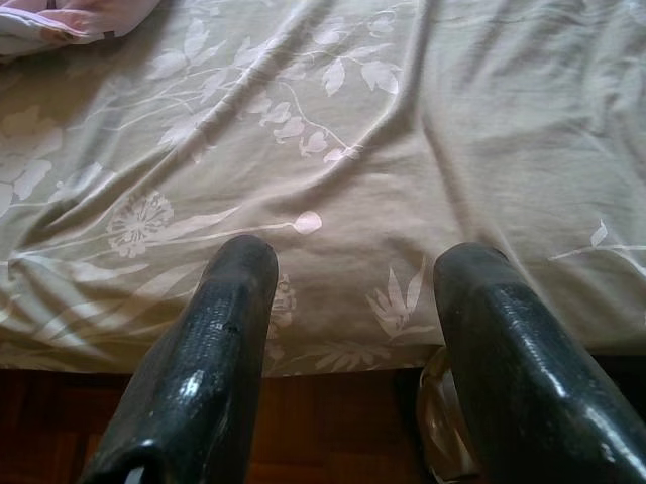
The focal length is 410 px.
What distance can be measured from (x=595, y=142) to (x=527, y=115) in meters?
0.06

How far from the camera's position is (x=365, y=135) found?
1.116ft

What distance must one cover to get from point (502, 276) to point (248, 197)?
282 millimetres

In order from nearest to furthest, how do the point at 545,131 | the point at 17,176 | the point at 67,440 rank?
the point at 545,131
the point at 17,176
the point at 67,440

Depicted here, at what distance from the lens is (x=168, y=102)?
38.1 cm

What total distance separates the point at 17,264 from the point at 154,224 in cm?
12.5

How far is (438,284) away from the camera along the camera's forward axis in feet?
0.34

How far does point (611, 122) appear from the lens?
0.32 meters

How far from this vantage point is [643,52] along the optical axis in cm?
33.2

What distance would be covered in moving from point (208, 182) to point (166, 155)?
0.05m

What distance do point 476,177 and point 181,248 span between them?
9.60 inches

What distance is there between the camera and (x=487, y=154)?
1.056 feet

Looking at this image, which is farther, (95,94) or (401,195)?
(95,94)

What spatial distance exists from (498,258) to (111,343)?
0.36 meters

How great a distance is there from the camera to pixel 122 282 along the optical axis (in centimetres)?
34.0

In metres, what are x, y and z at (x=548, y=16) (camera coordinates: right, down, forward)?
(0.197, -0.195, 0.352)

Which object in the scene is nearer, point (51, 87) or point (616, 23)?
point (616, 23)

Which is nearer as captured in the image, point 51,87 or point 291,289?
point 291,289

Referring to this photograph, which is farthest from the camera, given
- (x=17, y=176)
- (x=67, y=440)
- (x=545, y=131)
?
(x=67, y=440)

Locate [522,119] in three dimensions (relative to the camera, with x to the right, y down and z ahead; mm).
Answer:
(161, -98, 327)

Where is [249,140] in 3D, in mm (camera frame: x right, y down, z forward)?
(-64, -87, 356)

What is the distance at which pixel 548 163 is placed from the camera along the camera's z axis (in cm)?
31.4

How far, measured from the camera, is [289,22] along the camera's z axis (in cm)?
39.0
